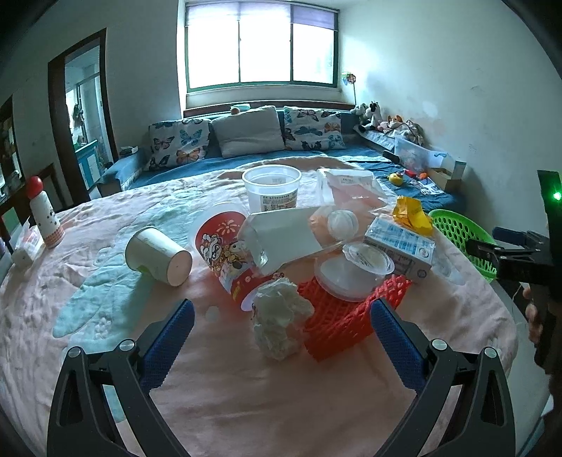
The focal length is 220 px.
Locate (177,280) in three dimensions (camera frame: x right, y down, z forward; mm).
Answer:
(-137, 54, 261)

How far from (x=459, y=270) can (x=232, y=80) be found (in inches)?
116.06

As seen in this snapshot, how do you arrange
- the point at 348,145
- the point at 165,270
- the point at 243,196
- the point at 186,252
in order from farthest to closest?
the point at 348,145, the point at 243,196, the point at 186,252, the point at 165,270

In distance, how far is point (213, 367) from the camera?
0.182 m

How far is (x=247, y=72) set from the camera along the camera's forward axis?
2148 mm

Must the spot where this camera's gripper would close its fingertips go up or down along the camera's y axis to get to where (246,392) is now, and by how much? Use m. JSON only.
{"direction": "down", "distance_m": 0.108}

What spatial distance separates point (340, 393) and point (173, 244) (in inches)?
10.30

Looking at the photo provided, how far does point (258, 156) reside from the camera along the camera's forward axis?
1681 mm

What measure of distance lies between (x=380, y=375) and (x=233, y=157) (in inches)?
70.32

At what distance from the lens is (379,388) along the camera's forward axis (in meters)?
0.157

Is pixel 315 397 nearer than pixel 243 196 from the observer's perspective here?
Yes

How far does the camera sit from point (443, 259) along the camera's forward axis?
296 millimetres

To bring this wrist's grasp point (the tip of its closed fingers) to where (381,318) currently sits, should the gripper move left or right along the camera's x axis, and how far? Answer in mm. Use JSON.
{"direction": "right", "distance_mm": 51}

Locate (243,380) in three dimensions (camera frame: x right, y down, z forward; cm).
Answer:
(-3.5, 13.5, 17.2)

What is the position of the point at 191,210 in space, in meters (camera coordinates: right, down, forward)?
(-0.182, -0.058, 0.414)

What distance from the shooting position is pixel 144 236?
0.260 m

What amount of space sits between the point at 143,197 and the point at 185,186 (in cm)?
12.1

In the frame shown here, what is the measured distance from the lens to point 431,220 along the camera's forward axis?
1.112 ft

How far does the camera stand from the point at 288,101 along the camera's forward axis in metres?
2.091

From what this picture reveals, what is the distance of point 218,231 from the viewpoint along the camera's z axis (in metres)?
0.239

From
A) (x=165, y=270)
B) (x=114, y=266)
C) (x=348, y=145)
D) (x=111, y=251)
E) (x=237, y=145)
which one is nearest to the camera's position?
(x=165, y=270)

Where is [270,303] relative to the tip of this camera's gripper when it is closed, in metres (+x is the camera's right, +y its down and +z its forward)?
(-0.007, 0.013, 0.026)

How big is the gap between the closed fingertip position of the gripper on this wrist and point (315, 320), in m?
0.087

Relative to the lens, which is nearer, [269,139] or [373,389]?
[373,389]

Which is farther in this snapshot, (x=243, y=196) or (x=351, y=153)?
(x=351, y=153)

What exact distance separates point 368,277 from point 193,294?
0.714ft

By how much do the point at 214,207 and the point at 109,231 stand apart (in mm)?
316
